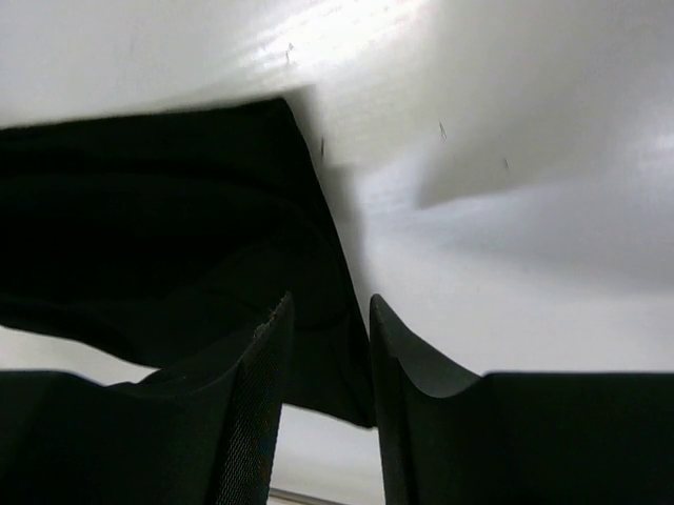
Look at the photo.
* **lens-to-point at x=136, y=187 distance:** 0.204 m
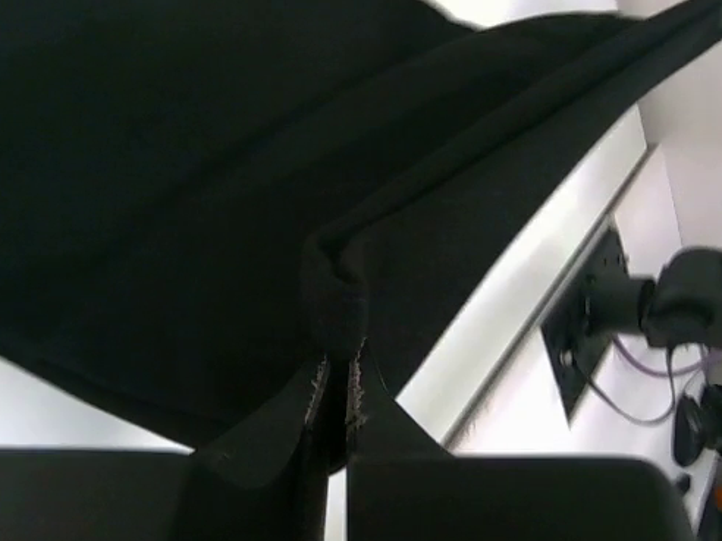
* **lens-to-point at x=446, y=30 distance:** 0.426 m
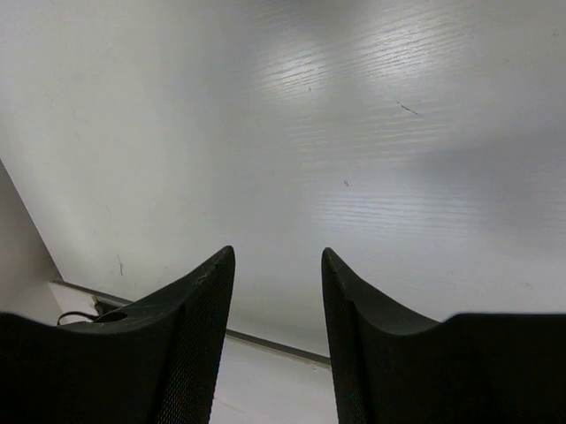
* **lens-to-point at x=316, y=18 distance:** 0.230 m
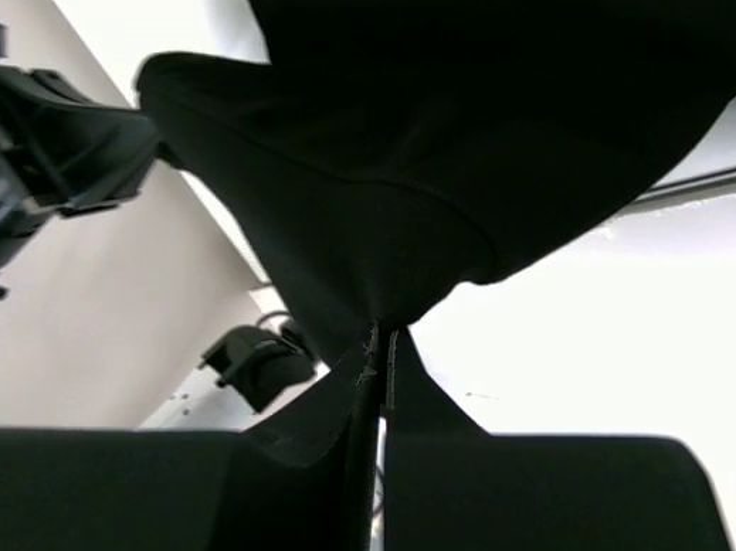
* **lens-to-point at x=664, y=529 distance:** 0.029 m
